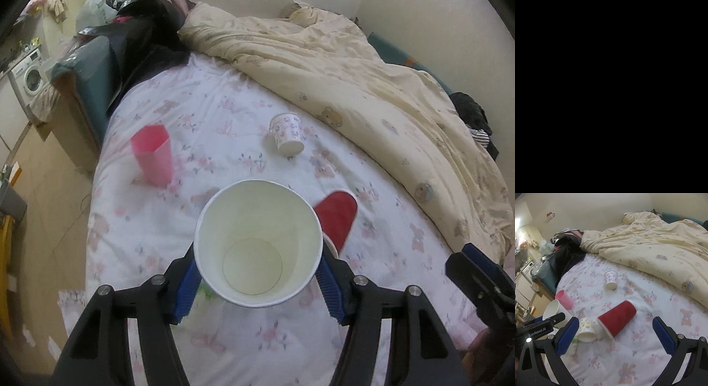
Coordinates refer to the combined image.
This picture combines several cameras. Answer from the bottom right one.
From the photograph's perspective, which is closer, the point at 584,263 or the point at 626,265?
the point at 626,265

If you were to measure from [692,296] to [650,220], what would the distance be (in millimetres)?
984

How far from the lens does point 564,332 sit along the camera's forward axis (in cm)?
7.6

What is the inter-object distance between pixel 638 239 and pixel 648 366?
2.405ft

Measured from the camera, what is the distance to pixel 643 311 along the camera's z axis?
31.2 cm

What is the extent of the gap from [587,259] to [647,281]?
0.594m

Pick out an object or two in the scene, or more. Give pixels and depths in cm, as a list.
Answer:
- yellow duvet (671, 252): 36.2 cm
- red ribbed cup (618, 319): 26.0 cm

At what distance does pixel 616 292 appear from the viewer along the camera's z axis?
42.3 centimetres

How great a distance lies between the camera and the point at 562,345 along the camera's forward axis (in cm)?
6.6

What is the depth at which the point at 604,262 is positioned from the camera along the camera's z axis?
62.7 centimetres

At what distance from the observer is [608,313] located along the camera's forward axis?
0.896ft

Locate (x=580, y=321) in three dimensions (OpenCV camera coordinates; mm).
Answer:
(-111, 115, 305)

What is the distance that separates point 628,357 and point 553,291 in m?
0.612

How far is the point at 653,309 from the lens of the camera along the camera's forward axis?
0.968 ft

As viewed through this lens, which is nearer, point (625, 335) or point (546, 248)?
point (625, 335)

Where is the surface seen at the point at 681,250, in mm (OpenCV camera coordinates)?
(368, -210, 351)

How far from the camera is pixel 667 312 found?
26.3cm

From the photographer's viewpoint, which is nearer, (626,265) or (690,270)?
(690,270)
